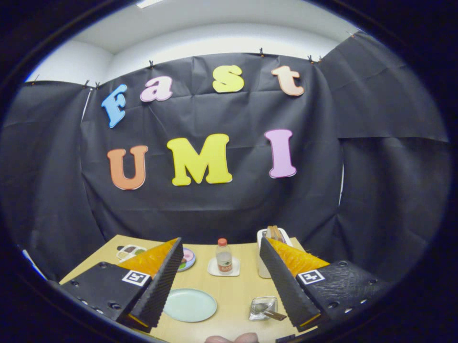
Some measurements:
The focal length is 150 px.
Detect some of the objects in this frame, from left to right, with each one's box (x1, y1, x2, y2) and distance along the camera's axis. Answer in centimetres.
- blue letter: [102, 84, 127, 128]; 80.9 cm
- orange letter: [107, 145, 148, 190]; 85.3 cm
- purple letter: [140, 76, 173, 102]; 78.9 cm
- yellow letter: [167, 134, 232, 186]; 85.0 cm
- white palette tray: [208, 257, 240, 276]; 53.4 cm
- yellow letter: [212, 65, 244, 93]; 77.0 cm
- plastic bottle: [216, 238, 232, 272]; 46.4 cm
- white basket: [257, 228, 293, 278]; 43.1 cm
- purple letter: [264, 129, 296, 178]; 80.3 cm
- orange letter: [271, 66, 304, 96]; 73.0 cm

